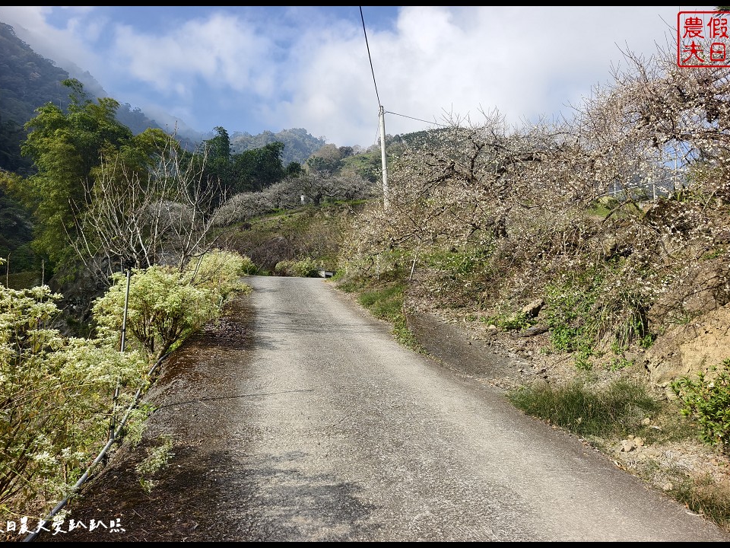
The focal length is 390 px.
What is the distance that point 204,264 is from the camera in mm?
13419

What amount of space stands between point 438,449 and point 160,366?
4.73m

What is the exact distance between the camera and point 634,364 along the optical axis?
17.4ft

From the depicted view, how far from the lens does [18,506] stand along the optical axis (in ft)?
7.89

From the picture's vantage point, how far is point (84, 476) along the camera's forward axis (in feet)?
8.32

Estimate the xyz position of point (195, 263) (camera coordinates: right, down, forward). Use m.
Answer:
(-5.26, -0.32, 11.81)

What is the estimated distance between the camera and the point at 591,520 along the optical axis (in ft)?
9.37

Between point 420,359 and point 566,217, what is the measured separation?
375 cm

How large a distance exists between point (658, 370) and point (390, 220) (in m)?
7.83

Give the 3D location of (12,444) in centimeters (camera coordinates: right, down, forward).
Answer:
(-217, 104, 233)

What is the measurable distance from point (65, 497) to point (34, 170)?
2065 inches

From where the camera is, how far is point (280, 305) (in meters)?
11.7

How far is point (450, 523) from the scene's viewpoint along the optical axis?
2787mm

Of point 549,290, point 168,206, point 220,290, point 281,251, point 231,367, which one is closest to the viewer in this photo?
point 231,367

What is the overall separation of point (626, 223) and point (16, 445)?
27.7 ft

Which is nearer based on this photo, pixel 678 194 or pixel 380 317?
pixel 678 194

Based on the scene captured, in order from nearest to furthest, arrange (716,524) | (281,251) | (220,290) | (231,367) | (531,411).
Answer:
(716,524) → (531,411) → (231,367) → (220,290) → (281,251)

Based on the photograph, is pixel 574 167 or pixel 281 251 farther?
pixel 281 251

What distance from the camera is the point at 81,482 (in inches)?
114

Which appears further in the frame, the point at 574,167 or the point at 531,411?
the point at 574,167

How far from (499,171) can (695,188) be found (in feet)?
15.8

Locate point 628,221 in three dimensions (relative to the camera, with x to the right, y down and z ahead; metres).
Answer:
(4.56, -0.92, 6.78)

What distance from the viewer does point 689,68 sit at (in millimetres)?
5703
